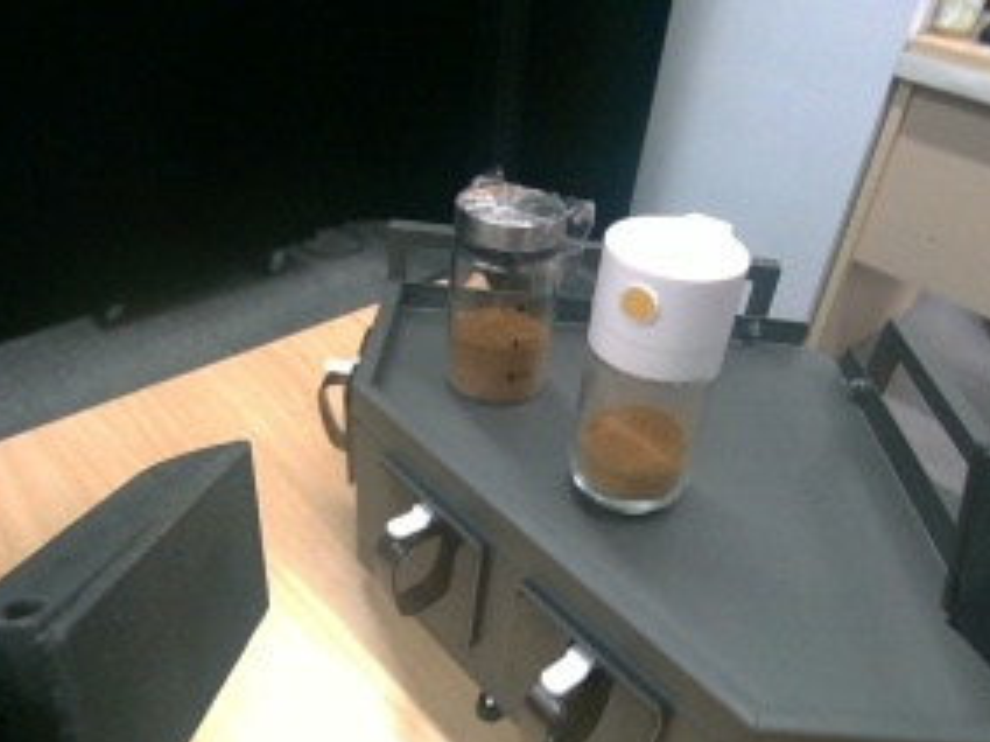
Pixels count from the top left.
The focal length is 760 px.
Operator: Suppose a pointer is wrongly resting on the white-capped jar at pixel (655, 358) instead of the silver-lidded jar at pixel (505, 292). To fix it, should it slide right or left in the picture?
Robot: Left.
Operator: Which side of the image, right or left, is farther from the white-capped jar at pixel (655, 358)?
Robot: Left.
